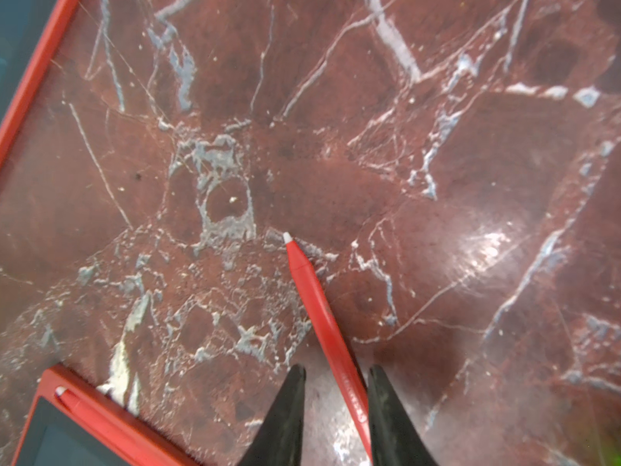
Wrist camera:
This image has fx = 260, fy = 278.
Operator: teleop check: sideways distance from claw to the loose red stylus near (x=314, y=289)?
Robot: About 0.9 cm left, I think.
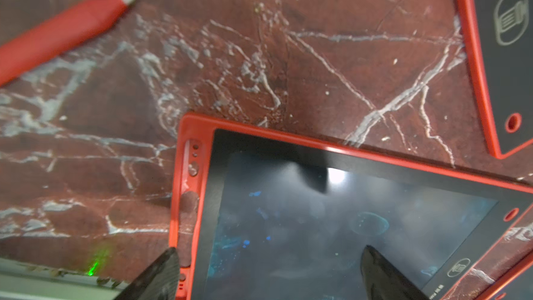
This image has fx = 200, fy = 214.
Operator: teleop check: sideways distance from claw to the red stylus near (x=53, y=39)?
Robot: About 7.7 cm left, I think.
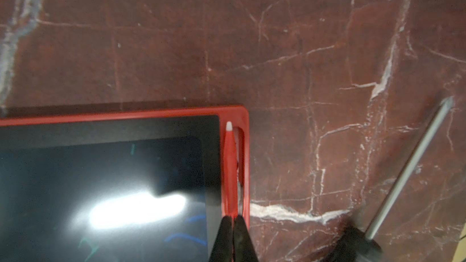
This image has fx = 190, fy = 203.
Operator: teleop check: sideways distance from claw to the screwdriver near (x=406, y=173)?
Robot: About 11.2 cm right, I think.
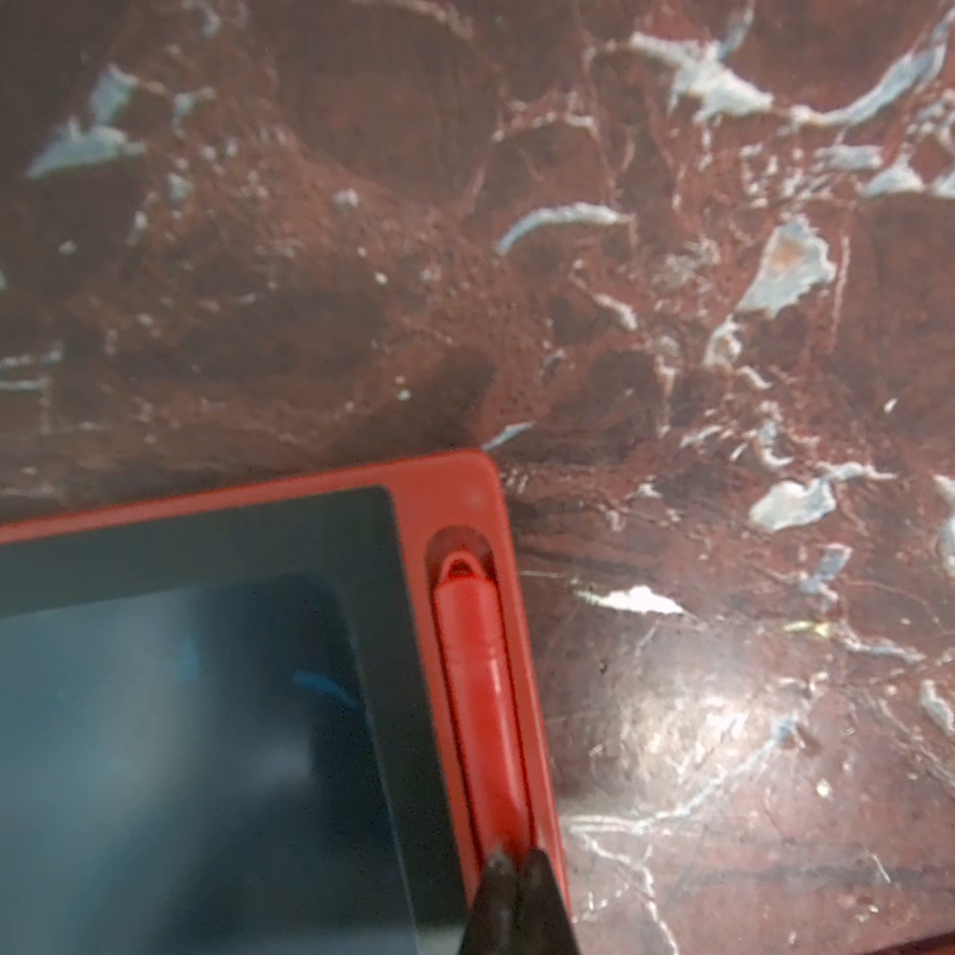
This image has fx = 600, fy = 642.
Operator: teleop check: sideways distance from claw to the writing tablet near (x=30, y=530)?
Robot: About 6.6 cm left, I think.
